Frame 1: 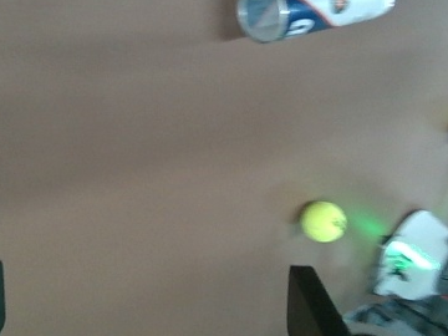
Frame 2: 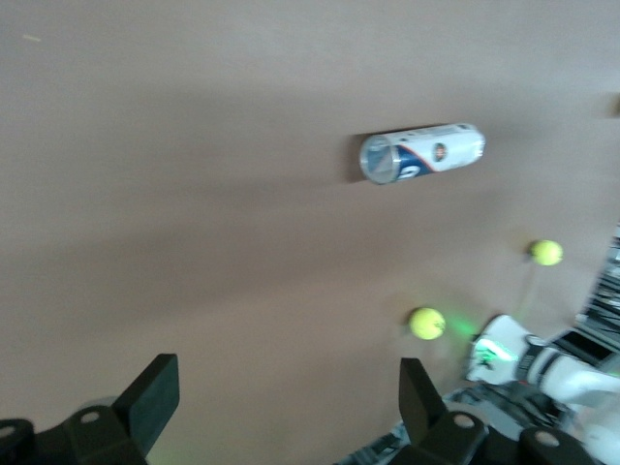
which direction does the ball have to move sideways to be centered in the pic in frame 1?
Left
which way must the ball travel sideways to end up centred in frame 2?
Left
